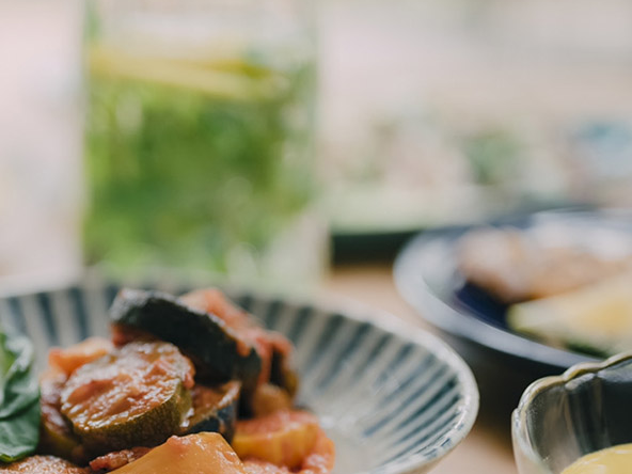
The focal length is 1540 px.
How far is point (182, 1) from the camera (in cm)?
64.4
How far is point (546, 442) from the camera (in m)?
0.437
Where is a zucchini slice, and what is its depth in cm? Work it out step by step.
Pixel: (188, 334)
Opposite edges: (115, 297), (261, 370)
Span in pixels = sqrt((261 - 115)^2 + (370 - 297)^2) = 163 px
Physical span ≈ 4.9 cm
Depth = focal length * physical span / span in pixels = 1540 * 4.9 / 163 = 46.3 cm
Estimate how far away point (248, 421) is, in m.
0.477
